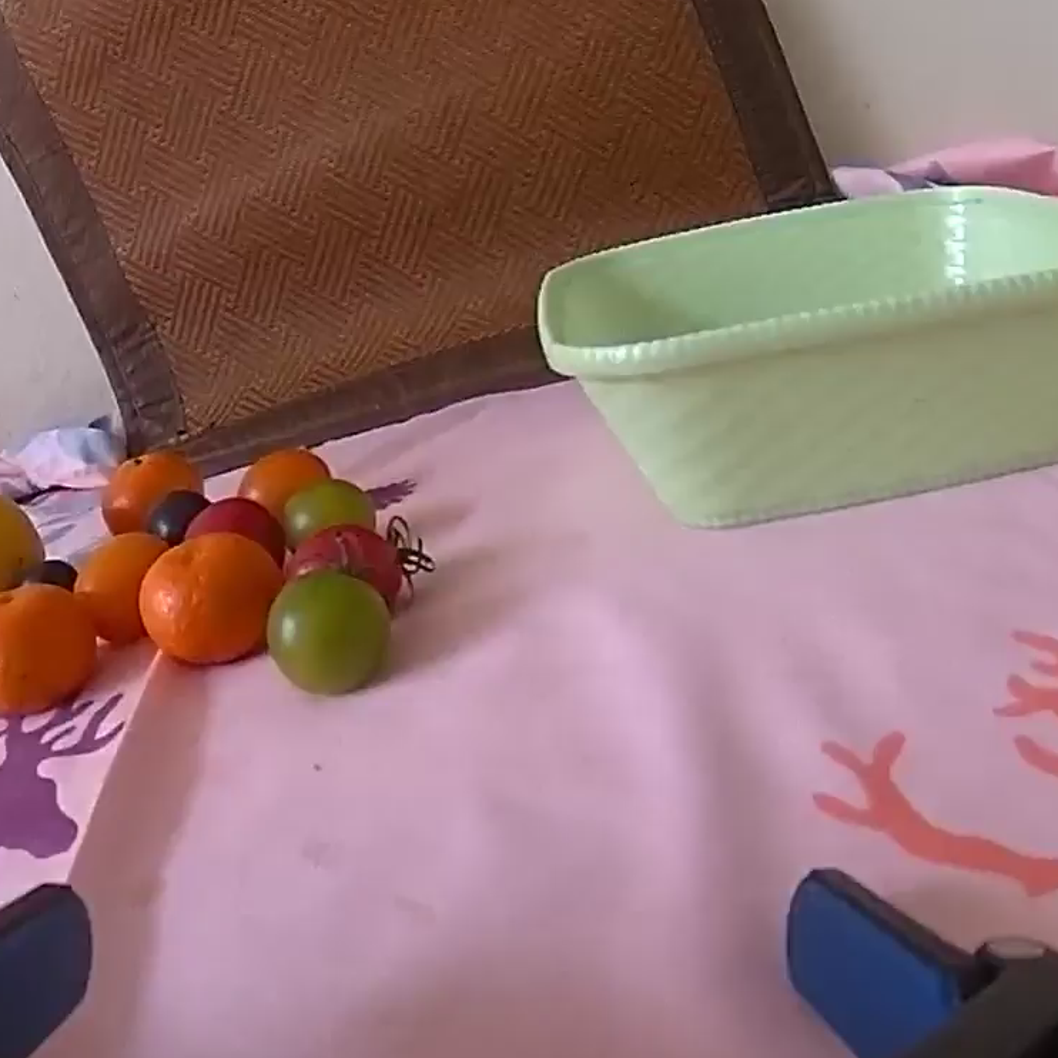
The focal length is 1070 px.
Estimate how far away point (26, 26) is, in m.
0.456
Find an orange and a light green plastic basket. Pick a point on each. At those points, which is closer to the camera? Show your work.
Orange: at (210, 596), depth ≈ 26.8 cm
Light green plastic basket: at (843, 352), depth ≈ 21.8 cm
Comparison: 21.8 < 26.8
Answer: light green plastic basket
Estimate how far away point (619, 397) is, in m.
0.239
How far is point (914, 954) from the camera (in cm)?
9.9
